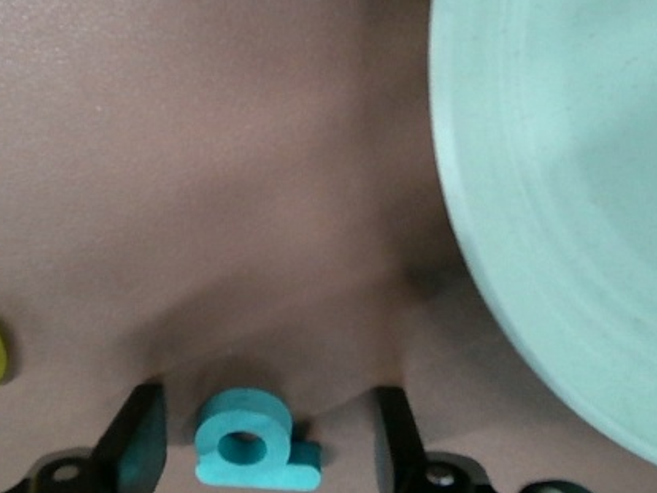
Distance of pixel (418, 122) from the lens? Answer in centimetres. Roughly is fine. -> It's 13 centimetres away.
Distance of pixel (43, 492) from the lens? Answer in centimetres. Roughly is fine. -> It's 11 centimetres away.
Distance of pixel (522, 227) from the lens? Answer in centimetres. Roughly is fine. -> It's 12 centimetres away.
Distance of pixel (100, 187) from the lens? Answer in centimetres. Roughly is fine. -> It's 13 centimetres away.
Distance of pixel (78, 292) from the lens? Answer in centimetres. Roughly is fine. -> It's 14 centimetres away.
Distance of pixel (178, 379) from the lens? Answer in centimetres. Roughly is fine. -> It's 15 centimetres away.
